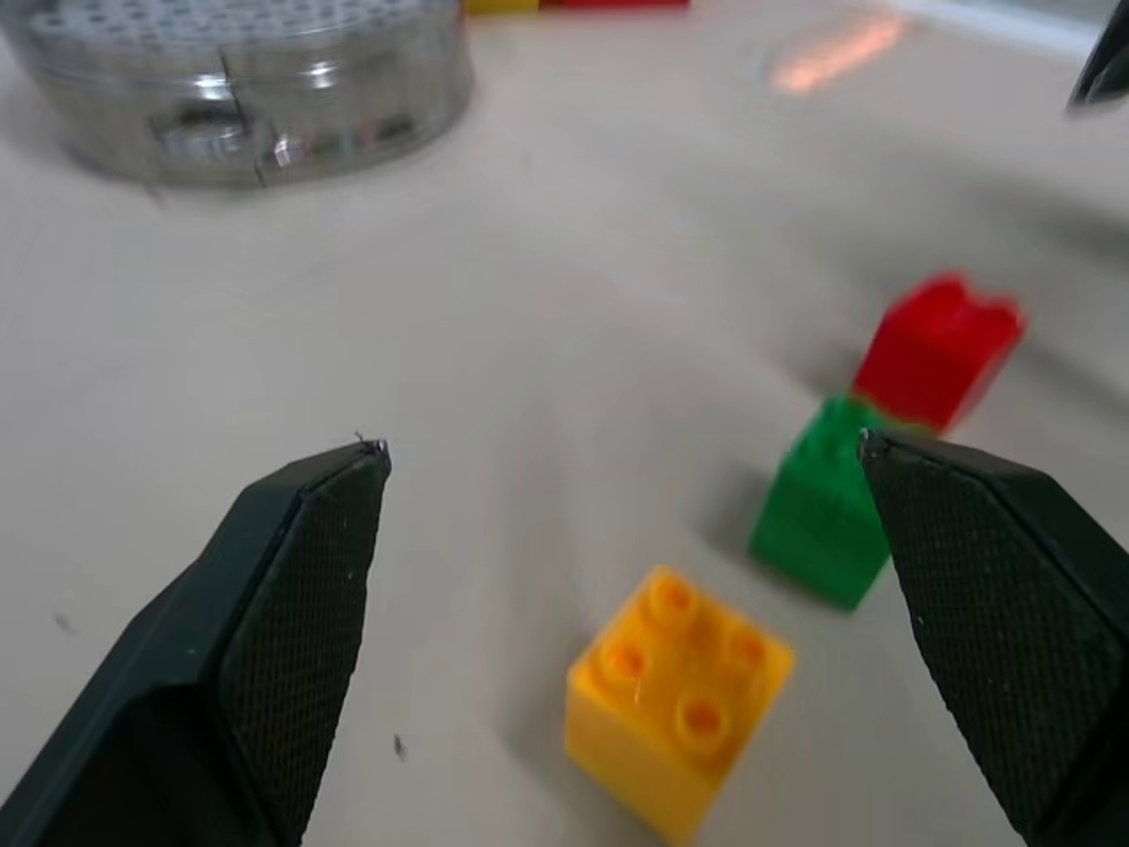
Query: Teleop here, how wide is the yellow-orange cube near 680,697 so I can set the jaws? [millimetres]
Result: 29 mm
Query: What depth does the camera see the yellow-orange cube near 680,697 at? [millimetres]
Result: 114 mm
